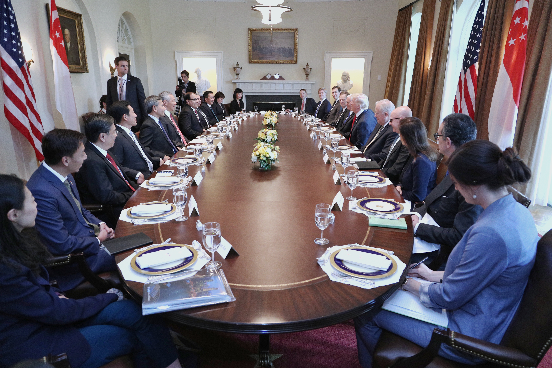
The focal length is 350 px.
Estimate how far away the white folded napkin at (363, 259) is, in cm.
139.9
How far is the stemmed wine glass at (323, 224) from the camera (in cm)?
157.0
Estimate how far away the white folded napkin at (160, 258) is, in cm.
141.3
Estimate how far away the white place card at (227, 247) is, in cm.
147.3
